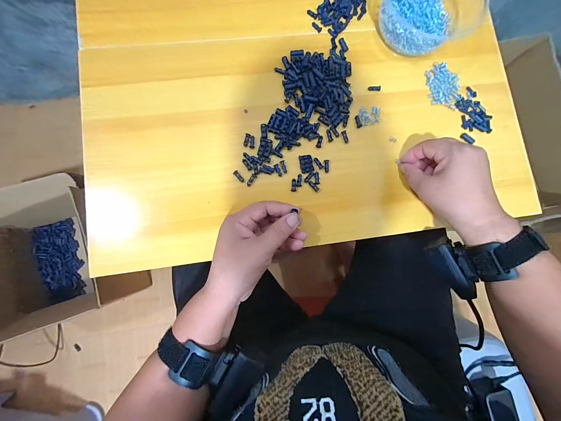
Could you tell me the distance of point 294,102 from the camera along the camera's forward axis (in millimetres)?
333

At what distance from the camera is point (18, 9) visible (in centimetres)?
56.5

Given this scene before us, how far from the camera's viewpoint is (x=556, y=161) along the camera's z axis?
0.682m

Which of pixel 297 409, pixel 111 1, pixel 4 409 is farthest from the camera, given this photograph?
pixel 4 409

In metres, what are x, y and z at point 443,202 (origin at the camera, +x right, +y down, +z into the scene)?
(0.177, -0.009, 0.267)

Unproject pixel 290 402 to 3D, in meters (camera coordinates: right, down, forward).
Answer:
(0.009, 0.167, 0.213)

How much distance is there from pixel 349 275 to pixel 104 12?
0.544m

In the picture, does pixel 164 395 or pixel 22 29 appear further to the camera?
pixel 22 29

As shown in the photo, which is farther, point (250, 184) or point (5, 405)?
point (5, 405)

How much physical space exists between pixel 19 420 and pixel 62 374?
0.154m

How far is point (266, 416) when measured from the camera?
0.208 meters

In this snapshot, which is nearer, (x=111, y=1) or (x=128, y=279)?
(x=111, y=1)

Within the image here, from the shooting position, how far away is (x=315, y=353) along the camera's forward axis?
252mm

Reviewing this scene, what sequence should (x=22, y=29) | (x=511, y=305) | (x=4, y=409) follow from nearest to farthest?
(x=511, y=305), (x=22, y=29), (x=4, y=409)

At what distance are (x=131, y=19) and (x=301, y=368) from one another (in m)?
0.488

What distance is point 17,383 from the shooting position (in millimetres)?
703

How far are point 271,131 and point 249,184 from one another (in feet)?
0.253

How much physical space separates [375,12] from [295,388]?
1.624 ft

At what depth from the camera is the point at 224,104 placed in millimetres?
333

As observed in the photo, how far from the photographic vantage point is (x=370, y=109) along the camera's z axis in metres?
0.339

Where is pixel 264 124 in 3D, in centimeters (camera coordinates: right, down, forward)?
(-2.1, -11.4, 32.4)

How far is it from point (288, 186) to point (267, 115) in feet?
0.331

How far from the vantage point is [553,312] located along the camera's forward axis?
0.211 m
